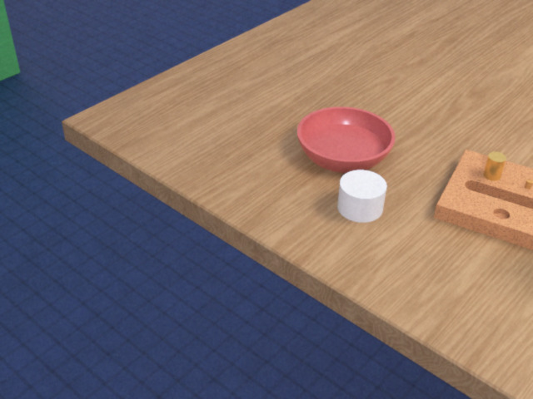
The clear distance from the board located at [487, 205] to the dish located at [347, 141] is 2.8 inches.
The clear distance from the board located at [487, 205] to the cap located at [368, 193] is 2.0 inches.
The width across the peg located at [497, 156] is 0.7 inches.
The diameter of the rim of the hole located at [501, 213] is 0.6 inches.
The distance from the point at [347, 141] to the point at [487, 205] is 6.9 inches.
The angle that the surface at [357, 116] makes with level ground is 71 degrees.
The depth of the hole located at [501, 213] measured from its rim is 0.2 inches.
